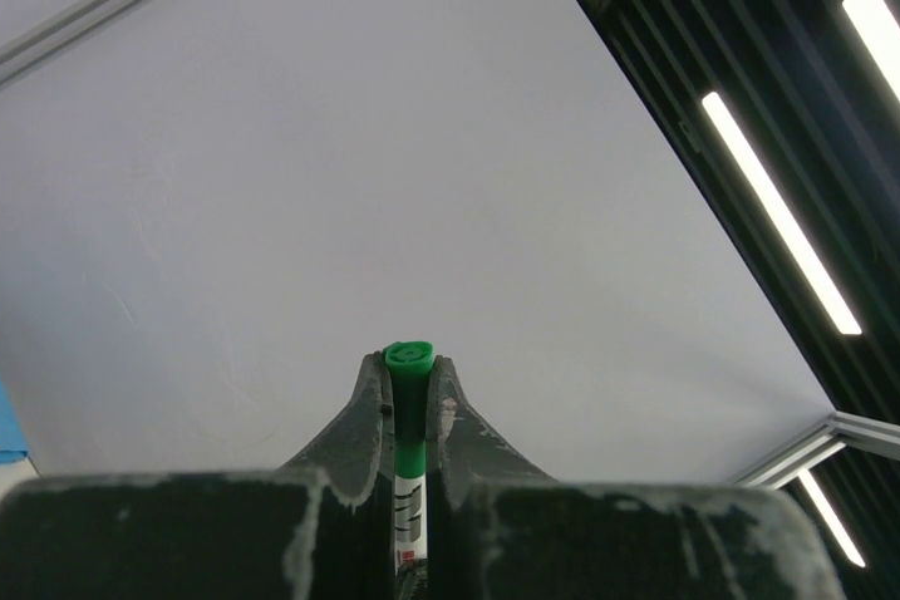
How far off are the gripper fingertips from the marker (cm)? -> 1.9
